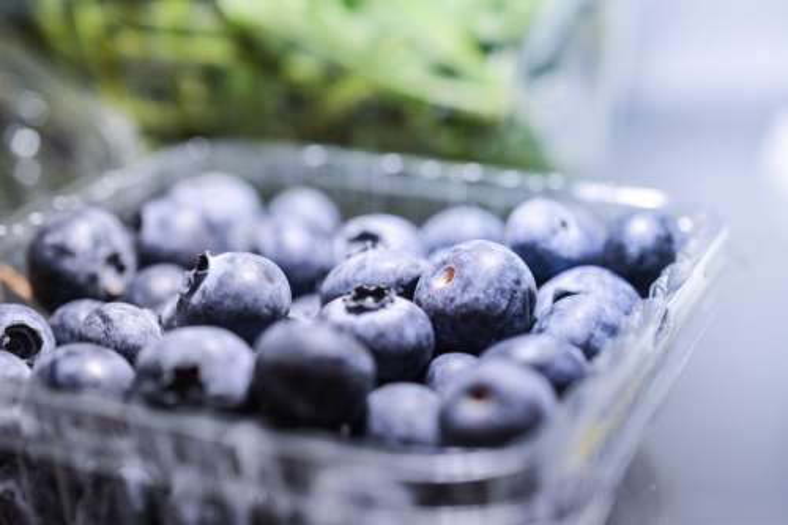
[request] The blueberry located at <476, 295>: how wide?
[reply] 16 mm
[request] How far into the scene is the blueberry located at <476, 295>, counting from the camera?
[a] 221 mm
[b] 114 mm
[reply] [a]
